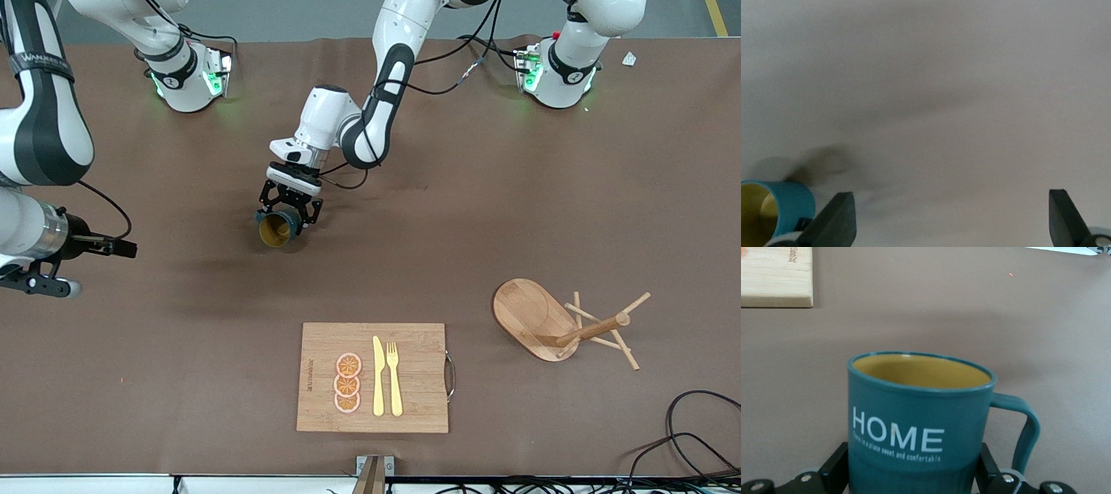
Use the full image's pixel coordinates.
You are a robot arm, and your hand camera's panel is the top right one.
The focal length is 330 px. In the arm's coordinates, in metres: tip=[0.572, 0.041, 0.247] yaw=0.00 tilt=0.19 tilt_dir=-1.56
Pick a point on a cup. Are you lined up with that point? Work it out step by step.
Cup: at (752, 220)
Going straight down, the gripper lands at: (962, 64)
Gap right in the picture ≈ -0.274 m
Gap up in the picture ≈ -0.195 m
Picture right, in the arm's axes = (cos(yaw), sin(yaw)) = (cos(0.00), sin(0.00)) = (1.000, 0.000)
Picture up, in the arm's axes = (-sin(yaw), cos(yaw)) = (0.000, 1.000)
Move = gap right × picture right + gap up × picture up = -0.274 × (1.000, 0.000) + (-0.195) × (0.000, 1.000) = (-0.274, -0.195) m
New position = tip + move = (0.572, 0.041) + (-0.274, -0.195) = (0.298, -0.154) m
Distance to move = √((-0.274)² + (-0.195)²) = 0.336 m
Lined up (within 0.02 m)? 0.336 ≥ 0.02, so no
